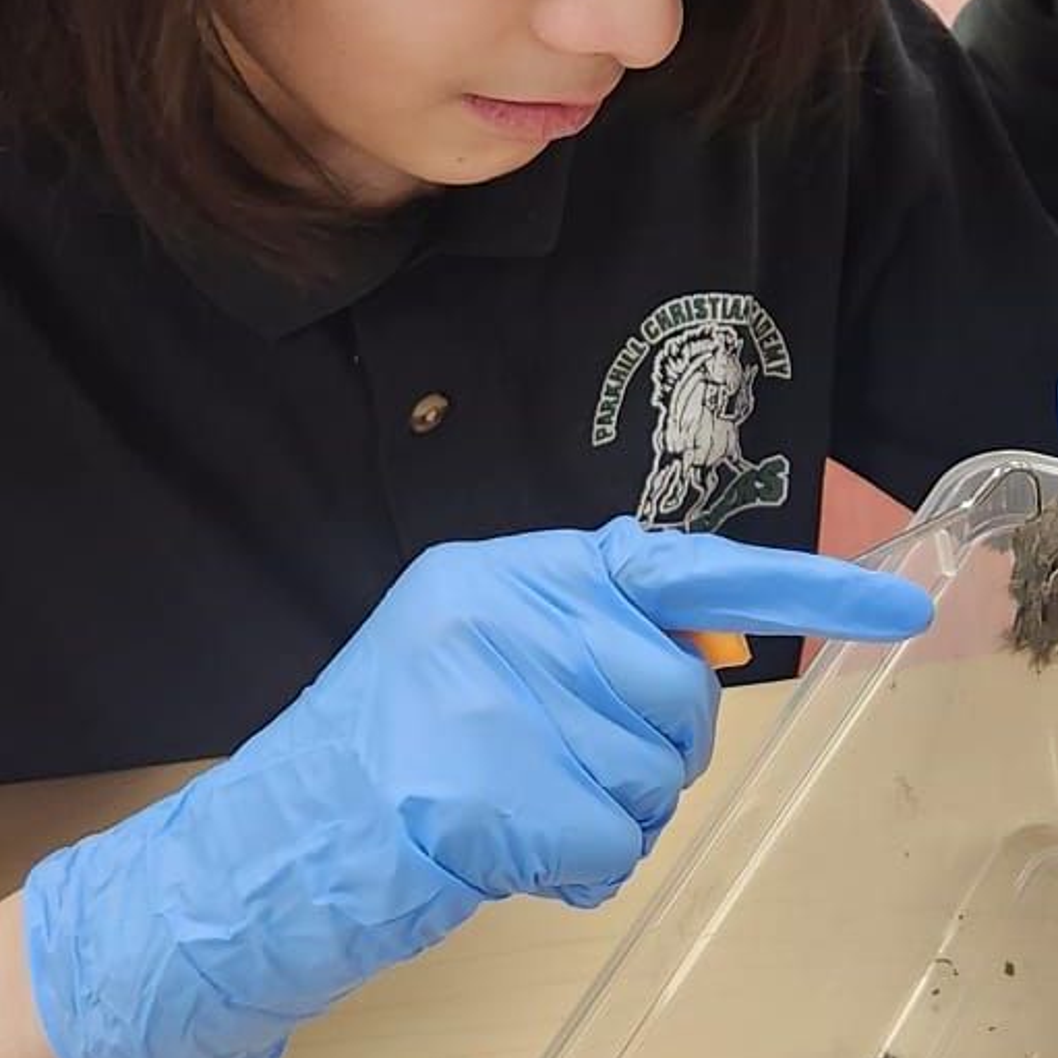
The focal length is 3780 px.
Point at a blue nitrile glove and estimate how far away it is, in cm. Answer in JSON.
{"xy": [415, 800], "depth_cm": 82.1}
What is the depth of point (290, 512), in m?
1.015
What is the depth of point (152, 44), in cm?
89.6
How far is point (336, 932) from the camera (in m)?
0.819
